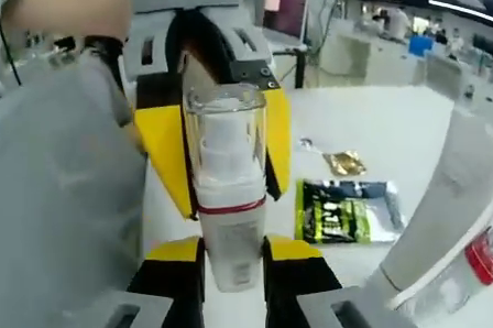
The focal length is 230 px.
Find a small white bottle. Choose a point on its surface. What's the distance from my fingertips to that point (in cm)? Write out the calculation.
Where the fingertips would meet: pixel (254, 230), depth ≈ 12.8 cm
Small white bottle: pixel (225, 117), depth ≈ 7.4 cm
Forward = object depth - fingertip depth = 7.4 - 12.8 = -5.4 cm
Right of the fingertips ≈ -1.4 cm
Down from the fingertips ≈ -6.1 cm
Total distance = sqrt(forward^2 + right^2 + down^2) = sqrt((-5.4)^2 + (-1.4)^2 + (-6.1)^2) = 8.3 cm
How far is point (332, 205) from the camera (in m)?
0.28
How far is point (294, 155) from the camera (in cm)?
38.8
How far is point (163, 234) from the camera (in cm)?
24.7
